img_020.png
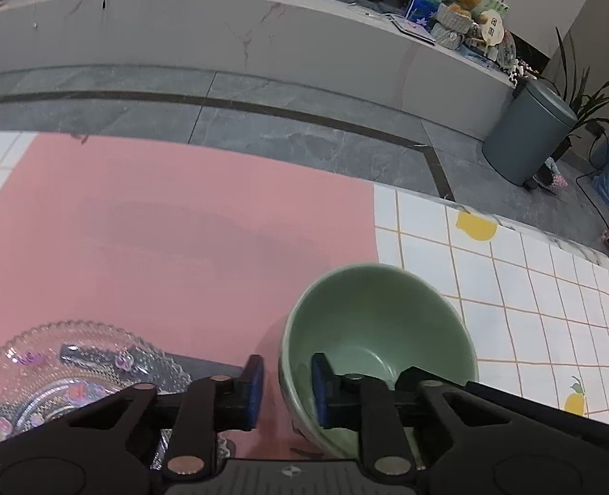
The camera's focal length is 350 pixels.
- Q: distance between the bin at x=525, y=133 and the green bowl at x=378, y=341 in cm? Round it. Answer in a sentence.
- The segment joining the bin at x=525, y=133 and the green bowl at x=378, y=341 has a length of 132 cm.
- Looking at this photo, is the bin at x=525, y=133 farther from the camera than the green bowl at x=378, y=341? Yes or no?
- yes
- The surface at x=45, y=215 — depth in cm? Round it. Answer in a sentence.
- The image puts the surface at x=45, y=215 at a depth of 20 cm.
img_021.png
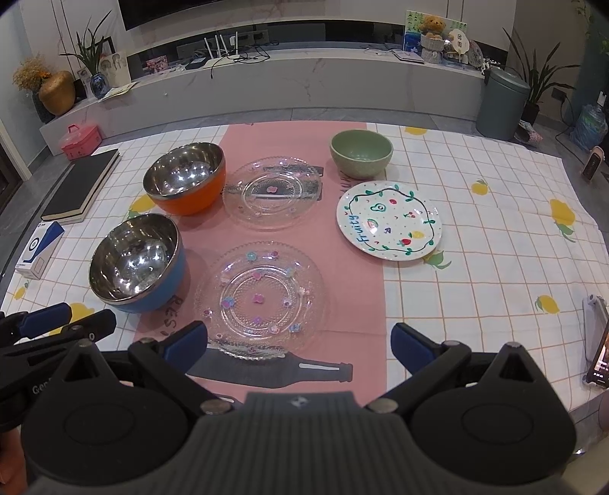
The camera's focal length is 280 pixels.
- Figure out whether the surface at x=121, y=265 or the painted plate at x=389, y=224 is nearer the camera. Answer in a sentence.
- In the comparison between the painted plate at x=389, y=224 and the surface at x=121, y=265, the closer to the camera is the surface at x=121, y=265.
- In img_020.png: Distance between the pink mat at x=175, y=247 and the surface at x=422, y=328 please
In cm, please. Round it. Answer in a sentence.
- The real-world distance between the pink mat at x=175, y=247 and the surface at x=422, y=328 is approximately 15 cm.
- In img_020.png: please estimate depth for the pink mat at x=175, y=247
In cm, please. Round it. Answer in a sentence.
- The range from the camera to the pink mat at x=175, y=247 is 21 cm.
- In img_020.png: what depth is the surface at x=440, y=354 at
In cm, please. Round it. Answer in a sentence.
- The camera sees the surface at x=440, y=354 at a depth of 17 cm.
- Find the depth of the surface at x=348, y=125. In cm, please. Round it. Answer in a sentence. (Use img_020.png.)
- The camera sees the surface at x=348, y=125 at a depth of 112 cm.
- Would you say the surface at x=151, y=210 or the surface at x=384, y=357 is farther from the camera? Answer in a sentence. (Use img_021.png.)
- Comparing the surface at x=384, y=357 and the surface at x=151, y=210, the more distant object is the surface at x=151, y=210.
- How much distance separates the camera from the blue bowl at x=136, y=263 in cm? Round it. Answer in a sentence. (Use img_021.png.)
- The distance between the lens and the blue bowl at x=136, y=263 is 33 cm.
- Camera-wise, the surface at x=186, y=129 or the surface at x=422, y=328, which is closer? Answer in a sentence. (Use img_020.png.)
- Of the surface at x=186, y=129 and the surface at x=422, y=328, the one in front from the camera's view is the surface at x=422, y=328.
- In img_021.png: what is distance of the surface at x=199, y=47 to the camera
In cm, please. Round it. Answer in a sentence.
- The scene depth at the surface at x=199, y=47 is 131 cm.
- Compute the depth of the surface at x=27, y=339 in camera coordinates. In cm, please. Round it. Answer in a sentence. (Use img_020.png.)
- The range from the camera to the surface at x=27, y=339 is 15 cm.
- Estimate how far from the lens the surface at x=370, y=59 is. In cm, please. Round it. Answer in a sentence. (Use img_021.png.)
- The estimated depth of the surface at x=370, y=59 from the camera is 119 cm.
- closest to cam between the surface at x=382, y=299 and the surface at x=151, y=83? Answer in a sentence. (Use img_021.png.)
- Weighing the surface at x=382, y=299 against the surface at x=151, y=83 for camera distance, the nearer is the surface at x=382, y=299.
